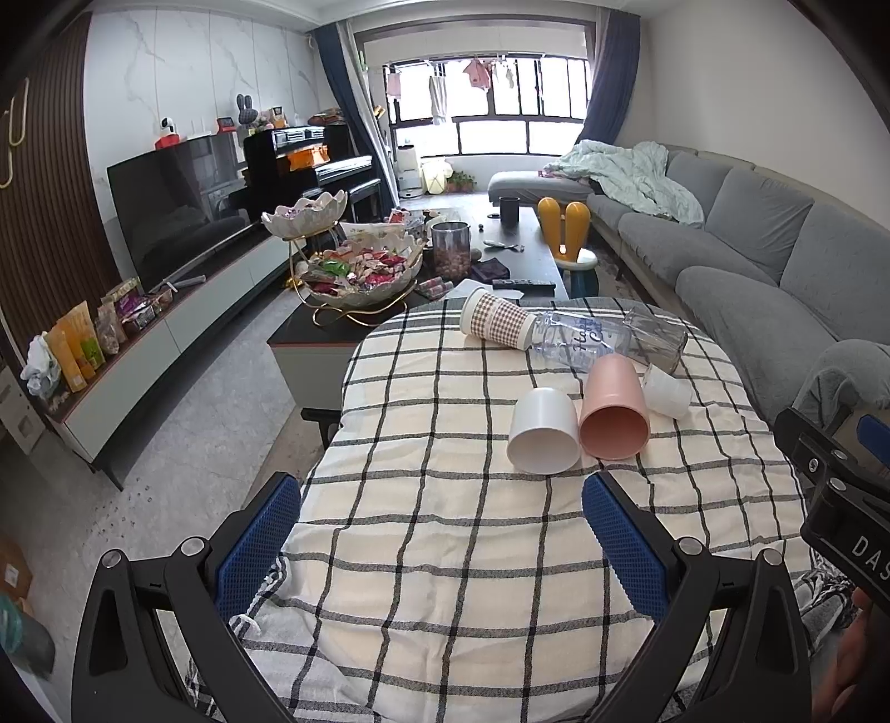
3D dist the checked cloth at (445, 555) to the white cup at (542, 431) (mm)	132
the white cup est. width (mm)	61
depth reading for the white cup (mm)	278
